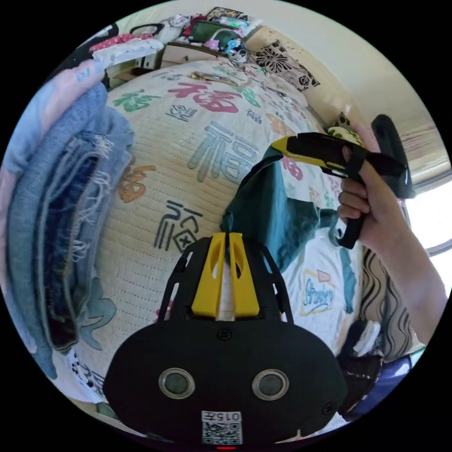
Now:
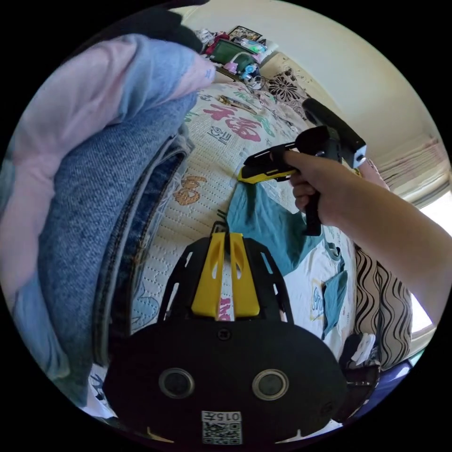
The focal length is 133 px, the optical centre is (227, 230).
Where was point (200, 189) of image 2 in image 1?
[147, 180]
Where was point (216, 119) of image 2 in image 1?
[182, 96]
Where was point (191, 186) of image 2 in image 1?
[137, 178]
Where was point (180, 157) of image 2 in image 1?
[95, 159]
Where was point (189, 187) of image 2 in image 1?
[134, 180]
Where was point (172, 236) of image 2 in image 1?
[118, 238]
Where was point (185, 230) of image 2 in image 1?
[130, 229]
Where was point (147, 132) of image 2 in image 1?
moved
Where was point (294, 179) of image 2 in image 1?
moved
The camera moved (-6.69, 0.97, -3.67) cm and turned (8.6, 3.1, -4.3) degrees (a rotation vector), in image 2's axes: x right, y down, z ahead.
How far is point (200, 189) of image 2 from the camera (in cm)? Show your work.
Same point in image 1: (147, 180)
Lens distortion: too large to triangulate
Depth by eye ≈ 18.5 cm
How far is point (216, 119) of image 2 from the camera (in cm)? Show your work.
Same point in image 1: (182, 96)
Lens distortion: too large to triangulate
Depth by eye ≈ 27.8 cm
